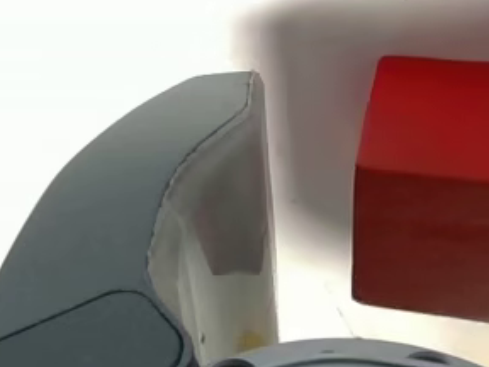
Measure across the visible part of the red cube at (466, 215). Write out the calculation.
True size ~ 5.4 cm
Endpoints: (457, 316), (480, 62)
Apparent size = sqrt((480 - 457)**2 + (316 - 62)**2) = 255 px
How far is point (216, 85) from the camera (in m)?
0.11
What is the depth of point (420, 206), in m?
0.12
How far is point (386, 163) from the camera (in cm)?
12.3
